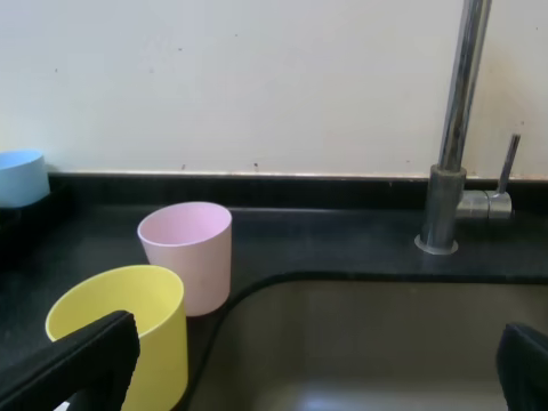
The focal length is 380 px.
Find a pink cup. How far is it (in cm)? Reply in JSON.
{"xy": [184, 233], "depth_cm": 35.3}
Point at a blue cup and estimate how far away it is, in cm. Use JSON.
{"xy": [11, 169], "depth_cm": 43.4}
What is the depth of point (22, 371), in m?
0.066
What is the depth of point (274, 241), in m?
0.442
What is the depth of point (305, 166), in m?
0.521
